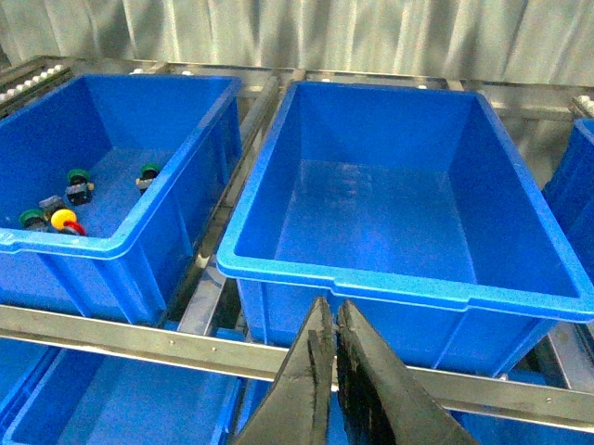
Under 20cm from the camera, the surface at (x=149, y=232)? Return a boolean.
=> False
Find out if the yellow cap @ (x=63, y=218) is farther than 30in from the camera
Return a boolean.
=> False
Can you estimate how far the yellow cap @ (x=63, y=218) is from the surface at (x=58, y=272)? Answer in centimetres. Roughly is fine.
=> Roughly 24cm.
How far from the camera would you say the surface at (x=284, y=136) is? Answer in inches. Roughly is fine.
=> Roughly 24in.
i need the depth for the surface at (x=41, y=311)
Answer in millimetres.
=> Roughly 466mm.
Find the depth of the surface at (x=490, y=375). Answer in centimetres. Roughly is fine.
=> Roughly 43cm.
